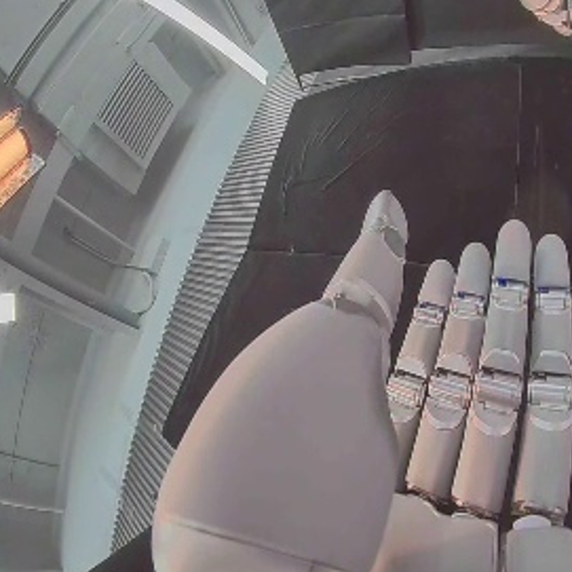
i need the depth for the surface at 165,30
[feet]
Around 6.6 feet.

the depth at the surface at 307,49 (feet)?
Around 4.1 feet.

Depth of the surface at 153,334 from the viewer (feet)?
Around 5.6 feet.

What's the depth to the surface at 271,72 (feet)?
Around 6.3 feet.

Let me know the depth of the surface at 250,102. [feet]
Around 6.3 feet.

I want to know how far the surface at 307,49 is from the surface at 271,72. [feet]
Around 2.5 feet.

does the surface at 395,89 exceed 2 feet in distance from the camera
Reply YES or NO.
YES.

